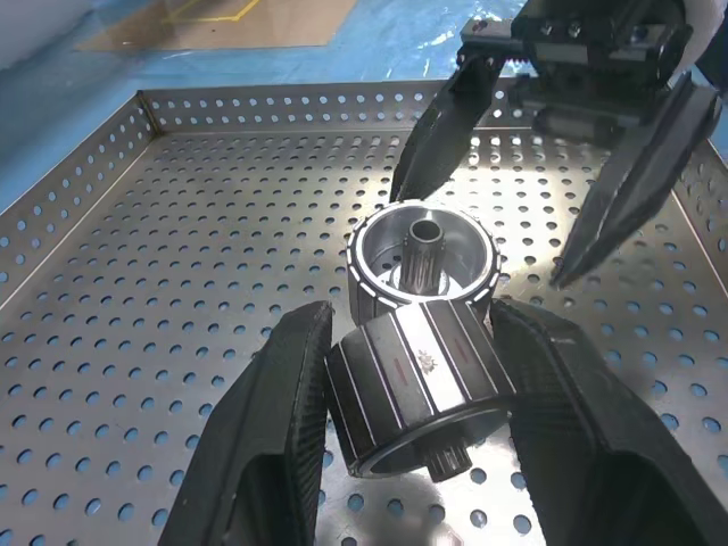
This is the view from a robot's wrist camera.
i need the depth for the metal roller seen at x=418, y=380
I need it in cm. 8.0 cm, roughly.
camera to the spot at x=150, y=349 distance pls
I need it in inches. That's 9.0 in.
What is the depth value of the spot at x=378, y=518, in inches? I'd estimate 6.2 in.
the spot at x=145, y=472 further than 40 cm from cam Nope.
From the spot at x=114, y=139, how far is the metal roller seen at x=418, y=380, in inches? I get 14.3 in.
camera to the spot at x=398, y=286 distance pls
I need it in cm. The spot at x=398, y=286 sits about 11.4 cm away.
